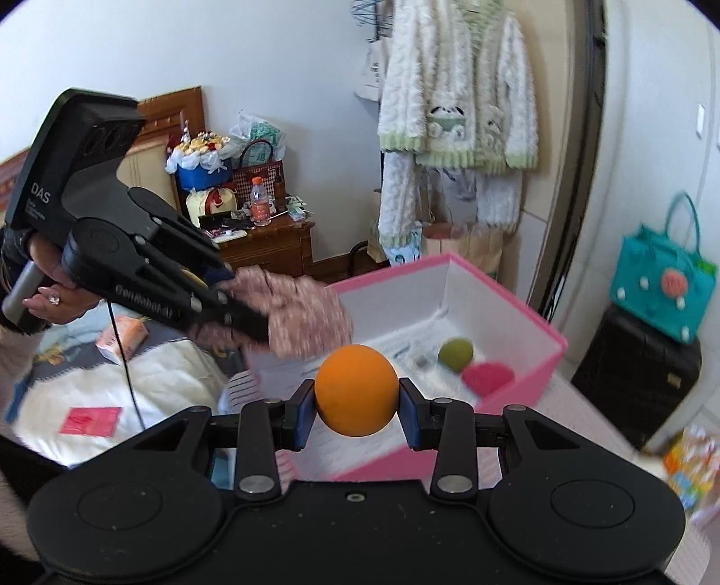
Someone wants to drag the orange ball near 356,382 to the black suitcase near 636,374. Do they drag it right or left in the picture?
right
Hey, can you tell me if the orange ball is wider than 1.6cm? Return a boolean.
true
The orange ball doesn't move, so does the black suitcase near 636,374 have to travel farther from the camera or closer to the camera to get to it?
closer
